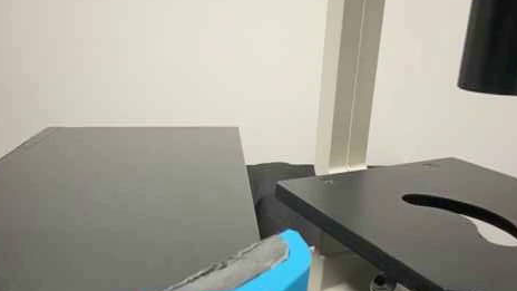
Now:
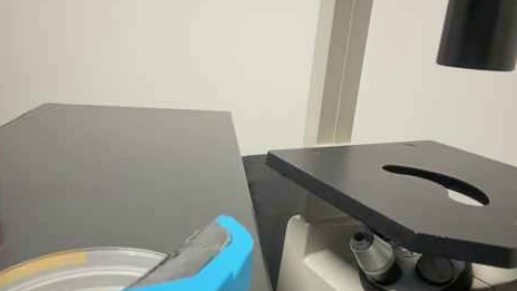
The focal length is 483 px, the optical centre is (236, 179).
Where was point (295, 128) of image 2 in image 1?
[305, 137]
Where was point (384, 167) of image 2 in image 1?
[404, 198]
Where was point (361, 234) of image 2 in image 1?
[382, 278]
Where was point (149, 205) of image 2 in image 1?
[151, 253]
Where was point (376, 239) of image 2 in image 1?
[398, 285]
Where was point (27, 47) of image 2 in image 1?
[30, 64]
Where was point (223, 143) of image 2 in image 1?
[230, 167]
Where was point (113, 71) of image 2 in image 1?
[118, 85]
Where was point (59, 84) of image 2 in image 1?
[65, 100]
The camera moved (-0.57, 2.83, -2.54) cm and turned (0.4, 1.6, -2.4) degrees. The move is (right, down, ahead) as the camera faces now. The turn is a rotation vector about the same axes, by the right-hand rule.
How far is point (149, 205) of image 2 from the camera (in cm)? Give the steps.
In image 1: (151, 253)
Lens distortion: small
Without the rotation = (151, 253) rotated by (-0.4, -1.6, 2.4) degrees = (134, 253)
Parallax in y = 253 − 205 = 48 px
Pixels from centre = 253 − 179 = 74 px
Depth = (focal length × move down − pixels from centre × move ahead) / parallax = (483 × 2.83 − 74 × (-2.54)) / 48 = (1366.89 − (-187.96)) / 48 = 1554.85 / 48 = 32.4 cm
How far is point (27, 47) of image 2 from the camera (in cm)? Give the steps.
In image 1: (30, 64)
Lens distortion: small
Without the rotation = (30, 64) rotated by (-0.4, -1.6, 2.4) degrees = (19, 57)
Parallax in y = 57 − 47 = 10 px
Pixels from centre = 57 − 179 = -122 px
Depth = (focal length × move down − pixels from centre × move ahead) / parallax = (483 × 2.83 − (-122) × (-2.54)) / 10 = (1366.89 − 309.88) / 10 = 1057.01 / 10 = 105.7 cm
